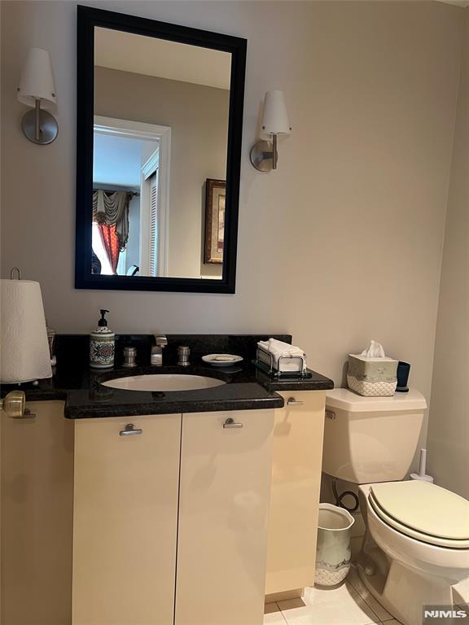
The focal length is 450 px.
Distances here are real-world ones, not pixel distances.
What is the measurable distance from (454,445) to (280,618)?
108 cm

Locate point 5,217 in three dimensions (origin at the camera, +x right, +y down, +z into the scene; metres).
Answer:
(-0.81, -0.33, 1.58)

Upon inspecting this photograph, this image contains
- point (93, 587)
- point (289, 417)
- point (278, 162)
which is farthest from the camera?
point (278, 162)

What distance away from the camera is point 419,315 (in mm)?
2182

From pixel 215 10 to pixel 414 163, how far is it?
1.09 metres

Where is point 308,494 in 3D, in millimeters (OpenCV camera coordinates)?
(267, 659, 1619)

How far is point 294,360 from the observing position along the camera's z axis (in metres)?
1.62

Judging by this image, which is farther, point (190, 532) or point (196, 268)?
point (196, 268)

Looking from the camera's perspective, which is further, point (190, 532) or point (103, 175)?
point (103, 175)

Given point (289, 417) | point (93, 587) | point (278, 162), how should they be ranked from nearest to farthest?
point (93, 587)
point (289, 417)
point (278, 162)

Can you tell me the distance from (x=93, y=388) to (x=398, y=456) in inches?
50.4

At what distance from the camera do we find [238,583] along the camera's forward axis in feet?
4.61

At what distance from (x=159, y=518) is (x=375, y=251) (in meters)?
1.45

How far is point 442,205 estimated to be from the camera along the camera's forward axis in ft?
7.07

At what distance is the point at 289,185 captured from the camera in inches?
75.0

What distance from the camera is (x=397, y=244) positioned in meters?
2.10

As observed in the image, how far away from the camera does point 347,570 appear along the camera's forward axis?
1.82m

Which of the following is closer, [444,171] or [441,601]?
[441,601]

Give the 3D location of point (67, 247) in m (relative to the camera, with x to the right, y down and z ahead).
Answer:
(-0.62, -0.24, 1.66)

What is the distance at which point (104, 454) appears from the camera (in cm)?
124

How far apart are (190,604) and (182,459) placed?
470 mm

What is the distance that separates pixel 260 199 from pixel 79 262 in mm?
773

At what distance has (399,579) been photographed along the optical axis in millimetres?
1664
